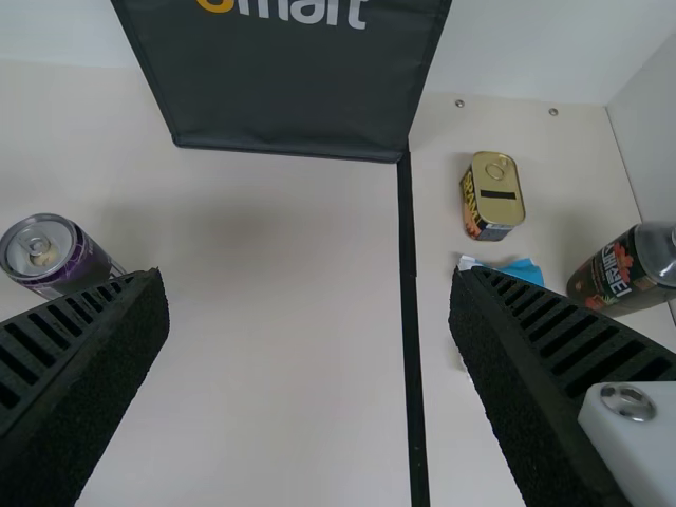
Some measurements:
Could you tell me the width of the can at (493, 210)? 6.4 centimetres
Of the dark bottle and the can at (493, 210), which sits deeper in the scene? the can
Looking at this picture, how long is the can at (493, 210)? 10.5 centimetres
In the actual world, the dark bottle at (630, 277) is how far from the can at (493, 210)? 14.5 centimetres
